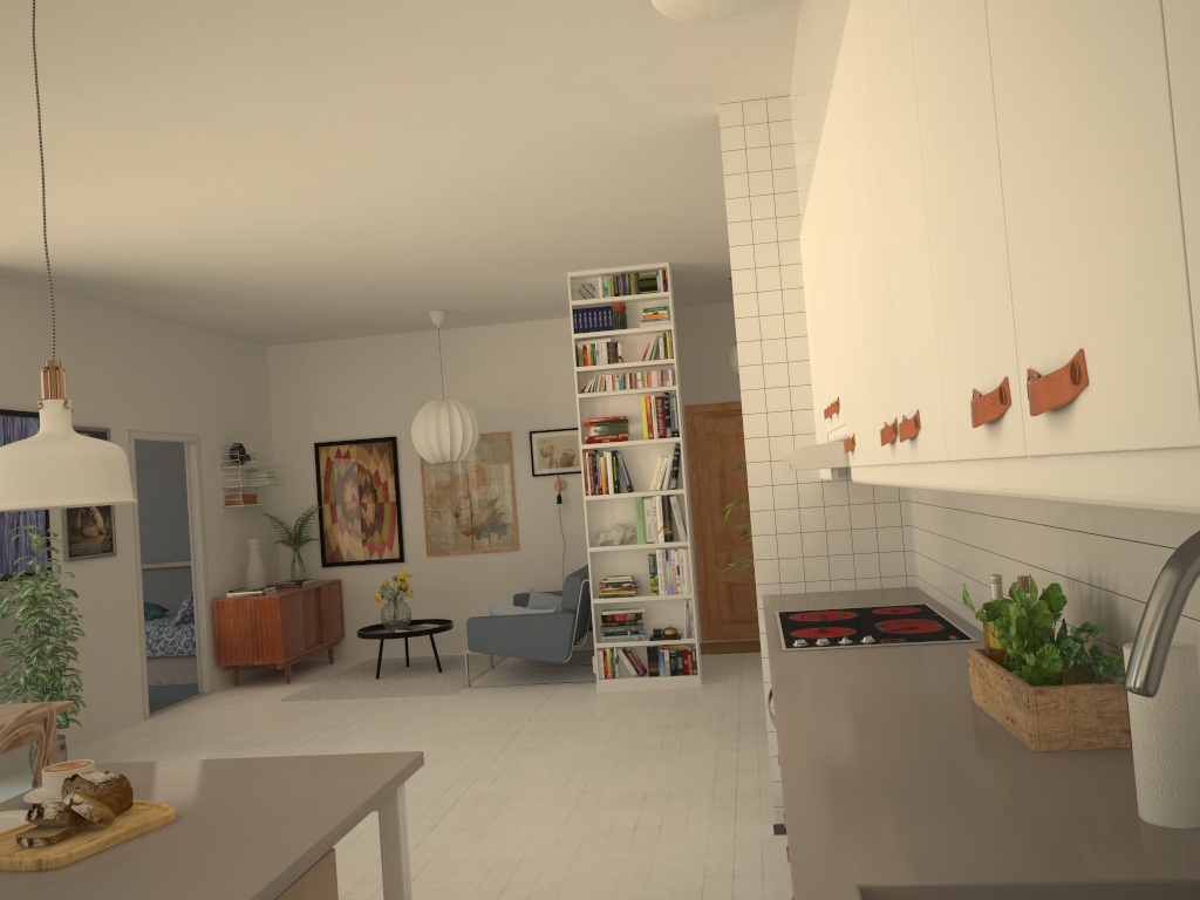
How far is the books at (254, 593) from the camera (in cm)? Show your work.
Opposite edges: (226, 594), (275, 590)
Real size ≈ 39.4 cm
Size in the image = sqrt((275 - 226)^2 + (594 - 590)^2) = 49 px
Focal length ≈ 1040 px
Depth = focal length * real size / size in the image = 1040 * 39.4 / 49 = 836.2 cm
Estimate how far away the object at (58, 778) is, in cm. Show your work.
Opposite edges: (43, 768), (94, 768)
Real size ≈ 10.3 cm
Size in the image = 94 - 43 = 51 px
Depth = focal length * real size / size in the image = 1040 * 10.3 / 51 = 210.0 cm
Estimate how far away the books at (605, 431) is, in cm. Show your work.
Opposite edges: (586, 431), (628, 428)
Real size ≈ 29.6 cm
Size in the image = sqrt((628 - 586)^2 + (431 - 428)^2) = 42 px
Depth = focal length * real size / size in the image = 1040 * 29.6 / 42 = 733.0 cm
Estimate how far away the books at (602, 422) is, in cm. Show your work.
Opposite edges: (583, 423), (627, 419)
Real size ≈ 31.6 cm
Size in the image = sqrt((627 - 583)^2 + (423 - 419)^2) = 44 px
Depth = focal length * real size / size in the image = 1040 * 31.6 / 44 = 746.9 cm
